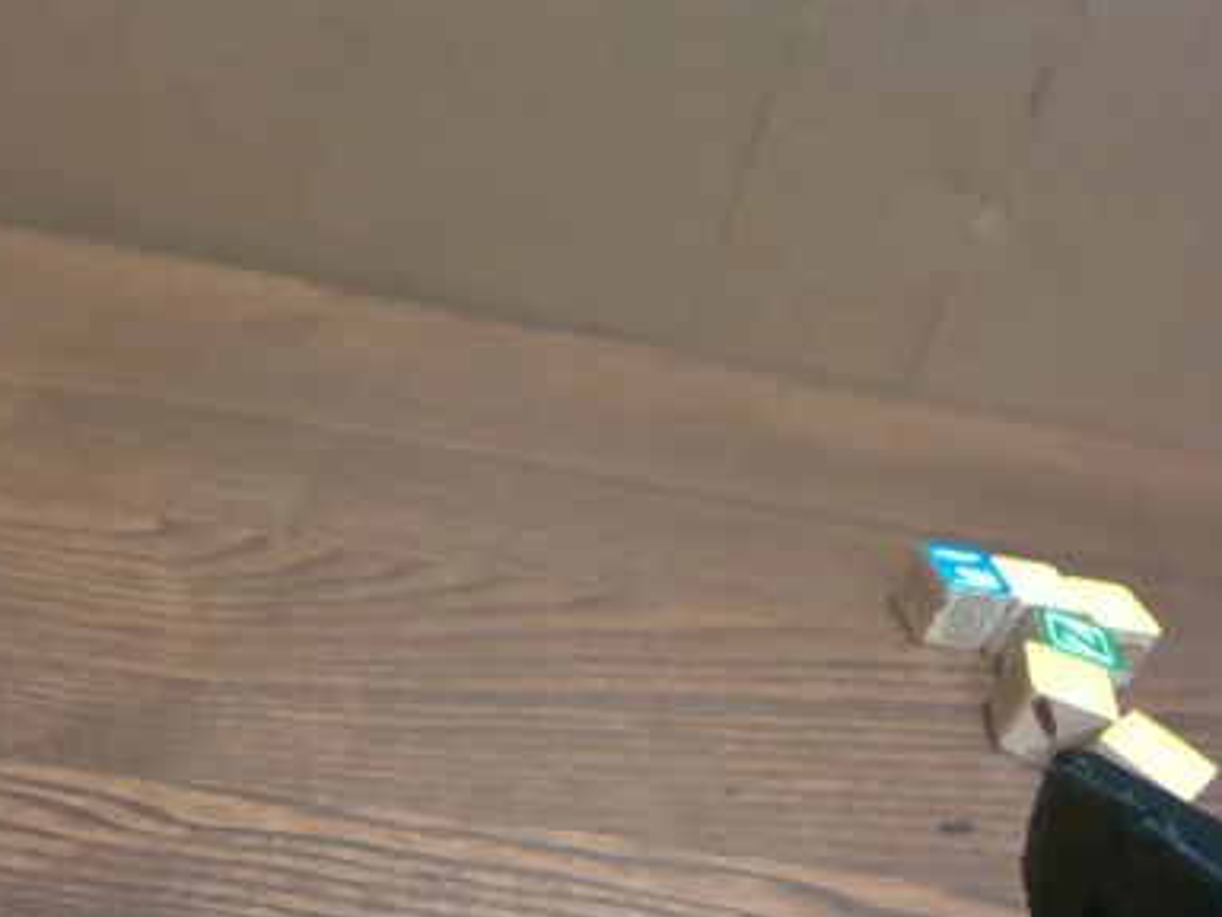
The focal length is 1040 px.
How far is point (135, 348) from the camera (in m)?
0.501
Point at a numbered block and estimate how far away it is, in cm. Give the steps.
Pixel: (1054, 708)
Endpoints: (1035, 759), (1071, 657)
Size in pixels = √((1071 − 1035)² + (759 − 657)²) = 108 px
Physical size ≈ 3.9 cm
Depth = focal length × physical size / size in pixels = 1040 × 3.9 / 108 = 37.6 cm
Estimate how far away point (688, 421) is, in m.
0.554
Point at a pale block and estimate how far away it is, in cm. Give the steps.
Pixel: (956, 597)
Endpoints: (925, 643), (983, 551)
Size in pixels = √((983 − 925)² + (643 − 551)²) = 109 px
Physical size ≈ 4.6 cm
Depth = focal length × physical size / size in pixels = 1040 × 4.6 / 109 = 43.9 cm
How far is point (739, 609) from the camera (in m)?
0.417
